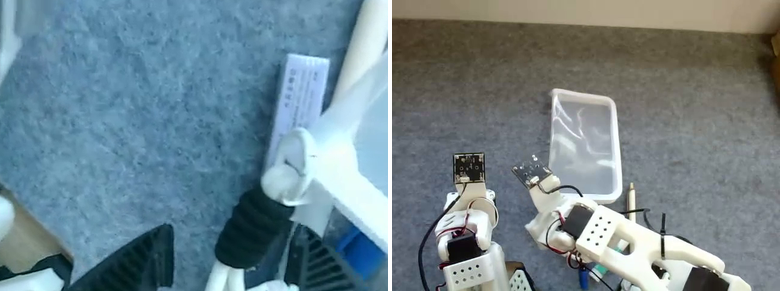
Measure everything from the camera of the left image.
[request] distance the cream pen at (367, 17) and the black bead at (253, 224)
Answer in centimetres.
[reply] They're about 8.8cm apart.
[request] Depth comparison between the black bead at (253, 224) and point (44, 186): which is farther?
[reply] Point (44, 186) sits farther back.
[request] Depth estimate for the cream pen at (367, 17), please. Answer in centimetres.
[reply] The camera is 14.6cm from the cream pen at (367, 17).
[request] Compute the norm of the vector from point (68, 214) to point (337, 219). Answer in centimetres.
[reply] That's roughly 11.2cm.
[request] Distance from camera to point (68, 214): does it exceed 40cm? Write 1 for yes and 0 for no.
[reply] 0
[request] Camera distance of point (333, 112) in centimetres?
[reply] Around 14.5cm.
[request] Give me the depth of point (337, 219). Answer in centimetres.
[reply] The camera is 15.1cm from point (337, 219).
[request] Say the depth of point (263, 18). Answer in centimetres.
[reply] 15.8cm from the camera.
